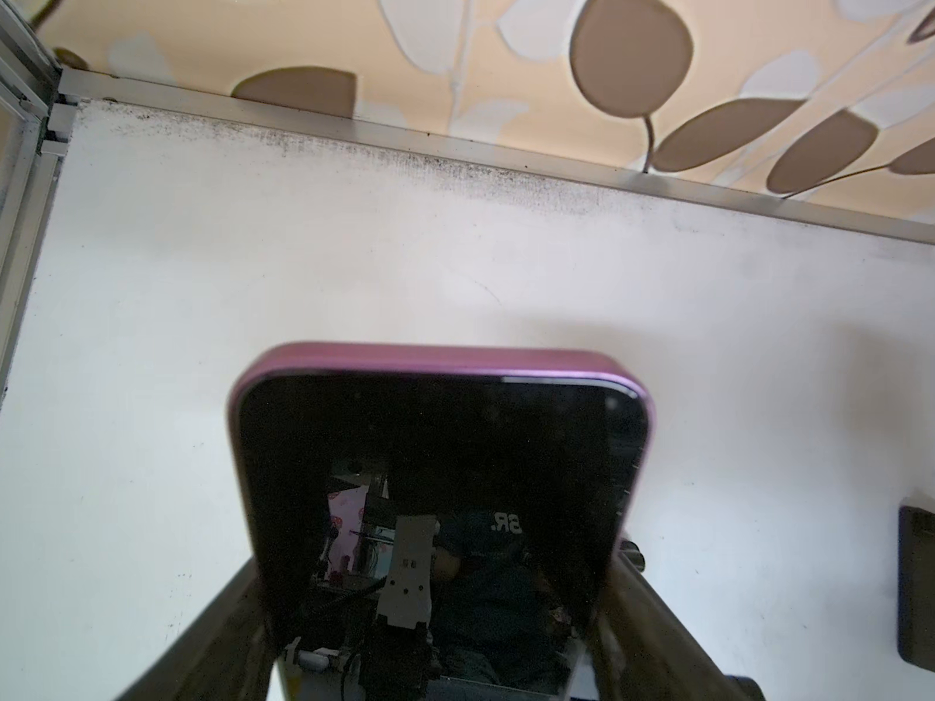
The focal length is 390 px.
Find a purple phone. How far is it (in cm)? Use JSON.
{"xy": [421, 585], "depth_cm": 8.3}
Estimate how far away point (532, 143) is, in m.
0.348
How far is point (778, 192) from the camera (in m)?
0.391
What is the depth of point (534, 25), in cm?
25.1
